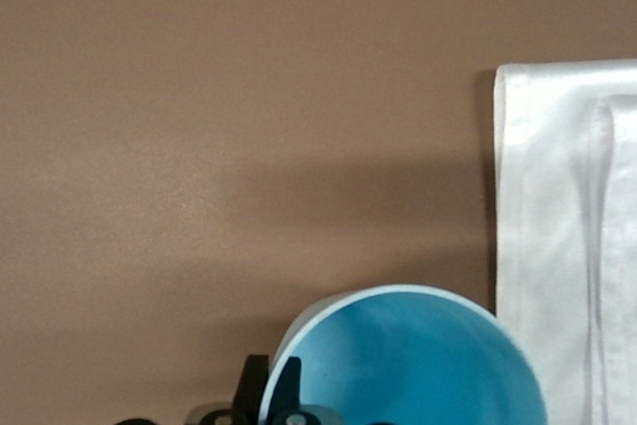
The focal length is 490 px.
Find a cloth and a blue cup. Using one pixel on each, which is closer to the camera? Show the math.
Cloth: at (597, 137), depth ≈ 21.4 cm
Blue cup: at (411, 356), depth ≈ 18.8 cm
Compare the depths: 18.8 < 21.4
Closer to the camera: blue cup
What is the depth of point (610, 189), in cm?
21.4
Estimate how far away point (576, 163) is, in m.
0.215
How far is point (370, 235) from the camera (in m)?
0.221
